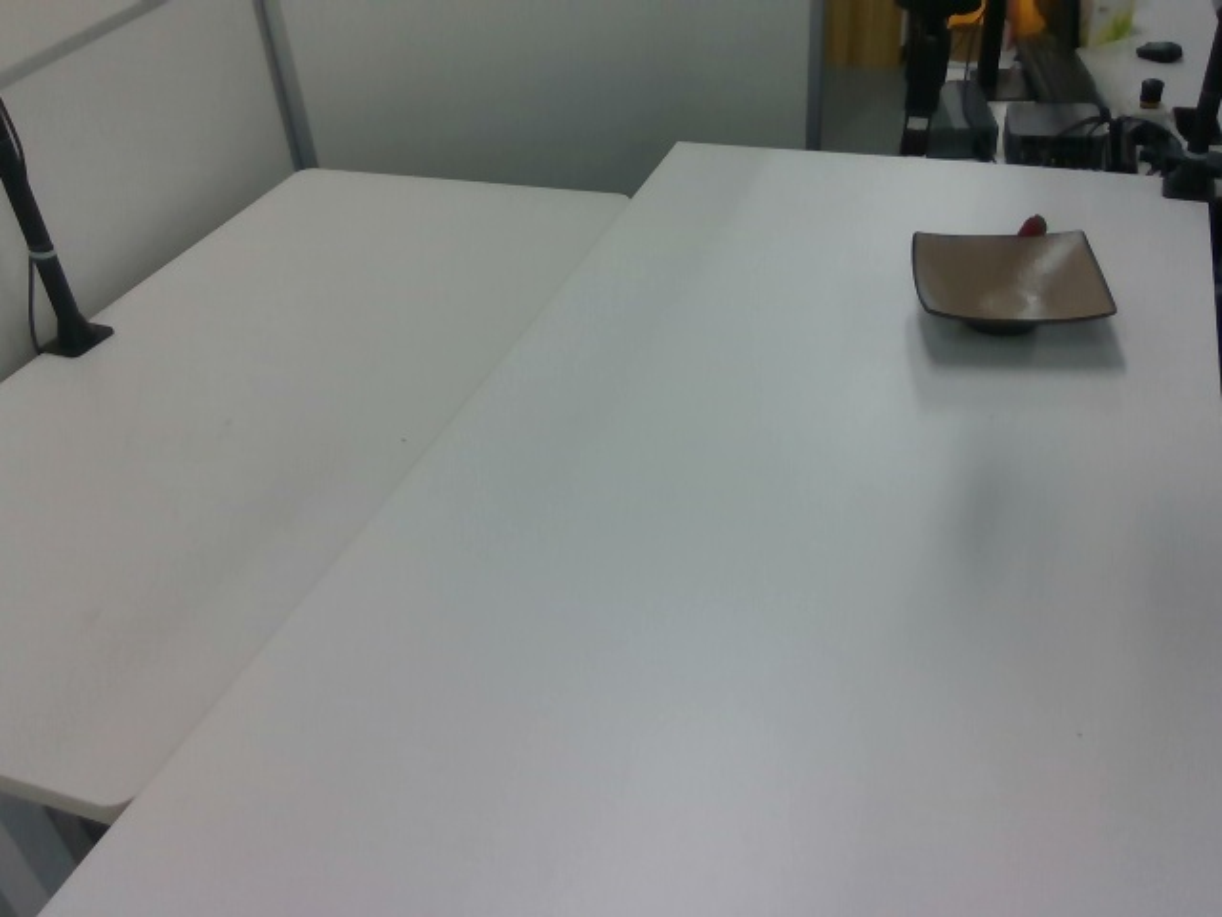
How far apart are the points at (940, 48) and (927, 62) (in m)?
0.014
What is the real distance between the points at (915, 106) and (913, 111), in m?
0.006
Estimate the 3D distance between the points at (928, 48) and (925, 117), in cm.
6.1
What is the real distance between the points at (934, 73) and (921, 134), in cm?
5.8
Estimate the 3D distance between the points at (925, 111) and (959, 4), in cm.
8.8
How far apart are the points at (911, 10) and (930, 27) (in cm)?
2.2
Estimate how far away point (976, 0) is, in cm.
96.9
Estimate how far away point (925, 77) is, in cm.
96.4
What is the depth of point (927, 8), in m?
0.967
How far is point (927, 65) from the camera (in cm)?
96.3
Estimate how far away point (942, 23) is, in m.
0.970
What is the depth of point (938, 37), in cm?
97.3
